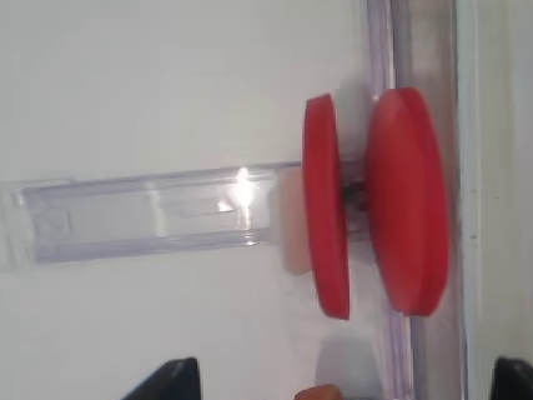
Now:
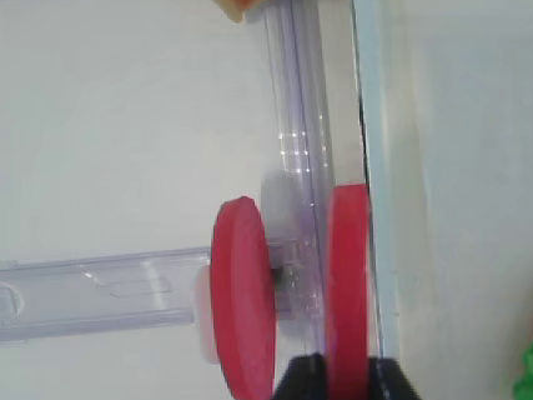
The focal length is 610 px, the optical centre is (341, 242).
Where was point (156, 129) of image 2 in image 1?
[222, 32]
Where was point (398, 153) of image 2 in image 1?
[483, 58]
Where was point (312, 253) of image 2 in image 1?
hidden
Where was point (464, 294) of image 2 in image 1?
out of view
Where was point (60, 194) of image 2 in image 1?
[119, 104]
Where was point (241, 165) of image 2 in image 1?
[312, 73]
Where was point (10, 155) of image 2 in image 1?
[66, 61]
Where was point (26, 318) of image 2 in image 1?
[83, 238]
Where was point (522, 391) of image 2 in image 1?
out of view
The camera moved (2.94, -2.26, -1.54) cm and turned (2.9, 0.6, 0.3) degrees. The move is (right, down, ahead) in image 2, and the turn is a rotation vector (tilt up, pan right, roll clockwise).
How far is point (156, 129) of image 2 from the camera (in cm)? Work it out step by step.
Same point in image 1: (222, 32)
Lens distortion: small
Without the rotation = (222, 32) rotated by (-2.9, -0.6, -0.3) degrees = (216, 66)
Parallax in y = 66 - 129 = -63 px
Pixels from centre = 66 - 242 = -176 px
Depth = (focal length * move down - pixels from centre * move ahead) / parallax = (610 * (-2.26) - (-176) * (-1.54)) / (-63) = (-1378.6 - 271.04) / (-63) = -1649.64 / (-63) = 26.2 cm
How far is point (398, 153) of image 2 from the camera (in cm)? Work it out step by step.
Same point in image 1: (483, 58)
Lens distortion: small
Without the rotation = (483, 58) rotated by (-2.9, -0.6, -0.3) degrees = (474, 91)
Parallax in x = 474 - 398 = 76 px
Pixels from centre = 474 - 341 = 133 px
Depth = (focal length * move right - pixels from centre * move ahead) / parallax = (610 * 2.94 - 133 * (-1.54)) / 76 = (1793.4 - (-204.82)) / 76 = 1998.22 / 76 = 26.3 cm
